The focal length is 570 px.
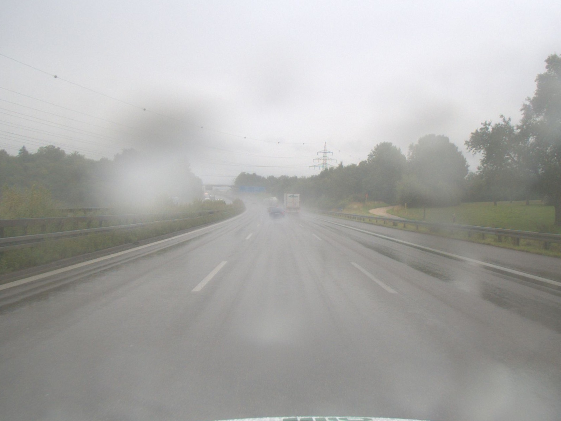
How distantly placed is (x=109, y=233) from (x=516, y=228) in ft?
55.9

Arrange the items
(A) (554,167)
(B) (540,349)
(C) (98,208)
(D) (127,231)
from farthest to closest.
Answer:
1. (A) (554,167)
2. (C) (98,208)
3. (D) (127,231)
4. (B) (540,349)

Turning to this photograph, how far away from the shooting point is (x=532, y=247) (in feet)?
72.6

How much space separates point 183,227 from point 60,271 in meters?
22.8

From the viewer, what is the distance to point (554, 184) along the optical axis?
199 feet

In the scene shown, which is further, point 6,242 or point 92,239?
point 92,239

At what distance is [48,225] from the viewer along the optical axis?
53.1 ft

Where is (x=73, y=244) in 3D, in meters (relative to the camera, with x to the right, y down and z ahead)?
(-6.14, 0.94, 17.00)

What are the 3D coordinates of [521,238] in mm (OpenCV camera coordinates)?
(10448, 1135, 24281)

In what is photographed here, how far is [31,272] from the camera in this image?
13.2m

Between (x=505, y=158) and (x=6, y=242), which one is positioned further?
(x=505, y=158)

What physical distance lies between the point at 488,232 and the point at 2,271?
21869 millimetres

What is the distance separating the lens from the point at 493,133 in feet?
198

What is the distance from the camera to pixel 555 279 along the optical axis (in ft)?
42.0

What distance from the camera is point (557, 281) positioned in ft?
40.4

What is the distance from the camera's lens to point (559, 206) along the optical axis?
196ft

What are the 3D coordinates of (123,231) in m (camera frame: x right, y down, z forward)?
(-6.23, 0.80, 22.76)

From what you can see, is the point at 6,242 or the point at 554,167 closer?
the point at 6,242

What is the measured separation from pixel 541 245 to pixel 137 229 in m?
16.9

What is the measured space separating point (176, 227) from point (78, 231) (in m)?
15.1

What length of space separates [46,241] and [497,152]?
53.5m

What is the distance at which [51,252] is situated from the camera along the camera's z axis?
15200 millimetres

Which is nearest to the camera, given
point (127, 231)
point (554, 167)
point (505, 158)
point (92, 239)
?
point (92, 239)
